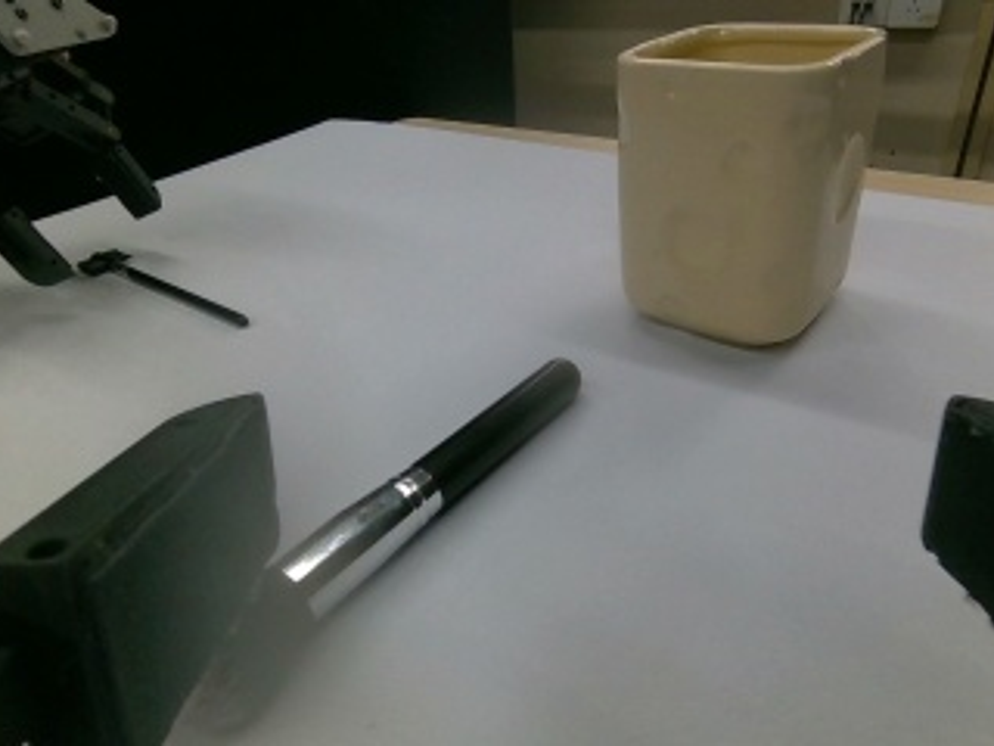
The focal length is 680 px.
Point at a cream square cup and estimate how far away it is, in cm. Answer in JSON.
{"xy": [750, 97], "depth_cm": 21.7}
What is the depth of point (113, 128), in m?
0.374
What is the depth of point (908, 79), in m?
1.264
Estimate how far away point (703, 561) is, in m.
0.190
